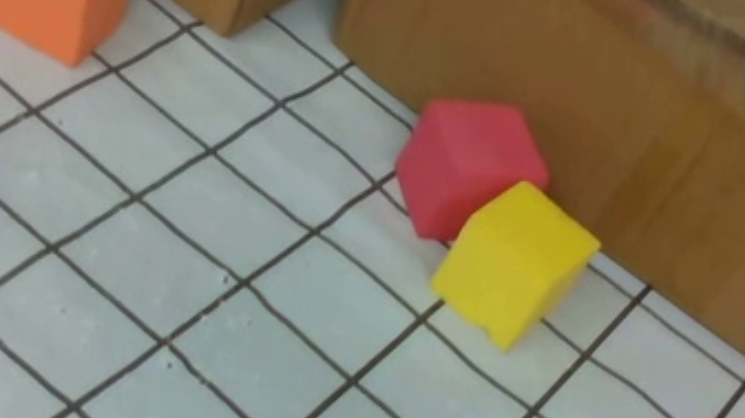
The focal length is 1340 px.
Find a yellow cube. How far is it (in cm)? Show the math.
Pixel: (518, 257)
Endpoints: (466, 317), (558, 209)
Size in pixels = sqrt((558 - 466)^2 + (317 - 209)^2) = 142 px
Real size ≈ 4.6 cm
Distance = focal length * real size / size in pixels = 1340 * 4.6 / 142 = 43.4 cm
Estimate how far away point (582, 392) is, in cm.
44.7
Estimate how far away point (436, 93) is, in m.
0.496
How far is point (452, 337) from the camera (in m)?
0.443
